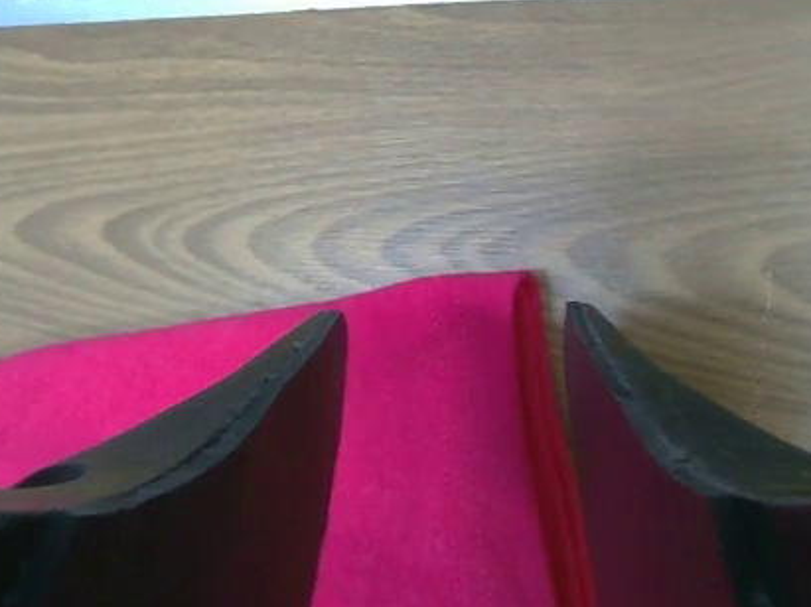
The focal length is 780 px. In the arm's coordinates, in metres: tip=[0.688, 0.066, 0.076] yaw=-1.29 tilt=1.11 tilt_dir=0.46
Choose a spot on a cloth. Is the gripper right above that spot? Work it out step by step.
Cloth: pixel (456, 580)
Going straight down, the gripper lands at: (497, 328)
Gap right in the image ≈ -0.009 m
Gap up in the image ≈ -0.053 m
Image right, in the arm's axes = (cos(yaw), sin(yaw)) = (cos(-1.29), sin(-1.29)) = (0.277, -0.961)
Image up, in the arm's axes = (-sin(yaw), cos(yaw)) = (0.961, 0.277)
Move = gap right × image right + gap up × image up = -0.009 × (0.277, -0.961) + (-0.053) × (0.961, 0.277) = (-0.053, -0.006) m
Goal = tip + move = (0.688, 0.066) + (-0.053, -0.006) = (0.635, 0.060) m
Length of the move = √((-0.053)² + (-0.006)²) = 0.053 m
Lined up (within 0.02 m)? 0.053 ≥ 0.02, so no
